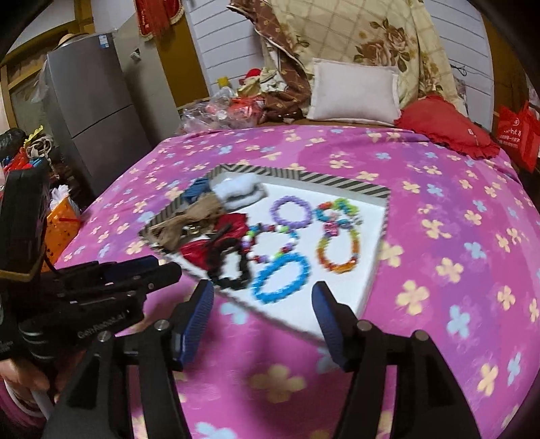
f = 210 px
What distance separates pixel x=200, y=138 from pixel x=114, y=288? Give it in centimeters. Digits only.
82.2

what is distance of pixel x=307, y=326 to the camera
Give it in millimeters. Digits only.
182

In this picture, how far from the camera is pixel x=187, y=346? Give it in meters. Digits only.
0.073

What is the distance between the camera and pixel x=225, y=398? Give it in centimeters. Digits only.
14.2

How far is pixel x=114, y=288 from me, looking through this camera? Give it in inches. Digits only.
4.2

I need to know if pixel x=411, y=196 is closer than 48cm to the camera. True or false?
True.

